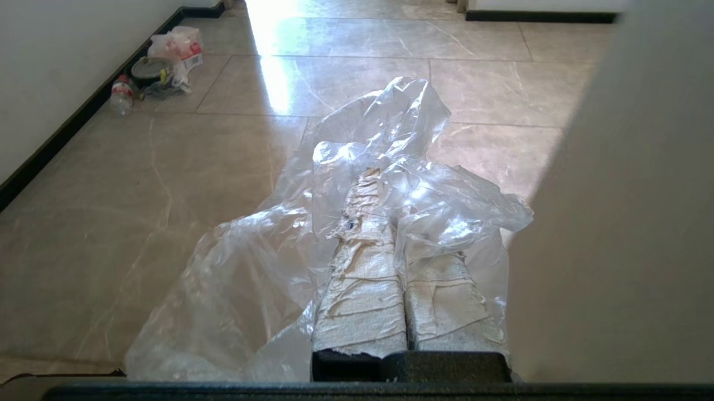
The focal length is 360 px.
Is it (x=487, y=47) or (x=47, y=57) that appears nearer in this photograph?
(x=47, y=57)

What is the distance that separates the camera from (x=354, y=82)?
52.79 inches

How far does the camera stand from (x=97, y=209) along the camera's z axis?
963 millimetres

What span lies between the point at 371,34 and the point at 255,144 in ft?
2.704

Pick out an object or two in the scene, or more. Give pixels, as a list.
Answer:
- tan door panel [631, 223]
- trash bag [440, 206]

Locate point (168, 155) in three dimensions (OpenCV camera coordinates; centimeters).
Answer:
(-58.0, -14.2, 110.0)

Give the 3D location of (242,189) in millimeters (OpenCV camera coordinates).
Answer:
(-318, -34, 998)

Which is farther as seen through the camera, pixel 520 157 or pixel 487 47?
pixel 487 47

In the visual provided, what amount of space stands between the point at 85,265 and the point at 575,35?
1941mm

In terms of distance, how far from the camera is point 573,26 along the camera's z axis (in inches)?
63.03

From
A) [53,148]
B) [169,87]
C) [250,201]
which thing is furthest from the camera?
[169,87]

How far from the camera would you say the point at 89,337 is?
736 millimetres

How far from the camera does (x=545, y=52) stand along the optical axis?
1451 mm

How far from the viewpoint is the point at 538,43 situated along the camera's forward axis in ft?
4.925

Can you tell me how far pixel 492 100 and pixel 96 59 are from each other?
4.606 ft

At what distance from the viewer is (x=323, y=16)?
5.672 ft

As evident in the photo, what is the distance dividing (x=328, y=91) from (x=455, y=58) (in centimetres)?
54.3

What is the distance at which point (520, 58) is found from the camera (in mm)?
1423
